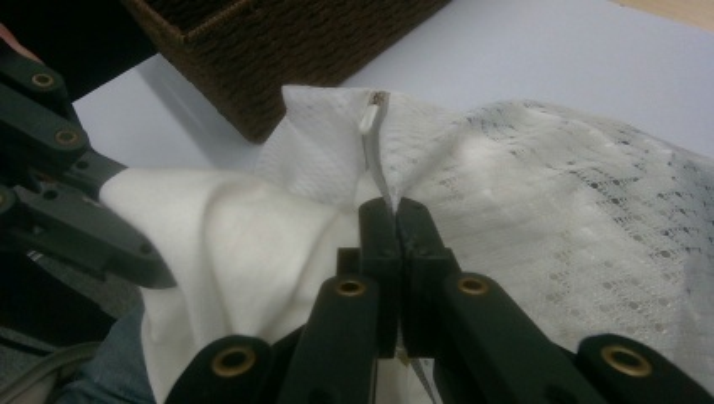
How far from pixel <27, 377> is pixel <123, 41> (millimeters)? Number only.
573
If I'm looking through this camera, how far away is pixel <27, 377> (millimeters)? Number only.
344
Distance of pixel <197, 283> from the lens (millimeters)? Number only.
93
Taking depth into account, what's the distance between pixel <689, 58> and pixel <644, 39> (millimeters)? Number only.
37
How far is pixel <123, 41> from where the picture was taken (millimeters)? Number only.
665
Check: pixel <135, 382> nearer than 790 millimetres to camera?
yes
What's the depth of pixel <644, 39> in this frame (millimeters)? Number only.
314
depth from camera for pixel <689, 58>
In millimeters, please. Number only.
295
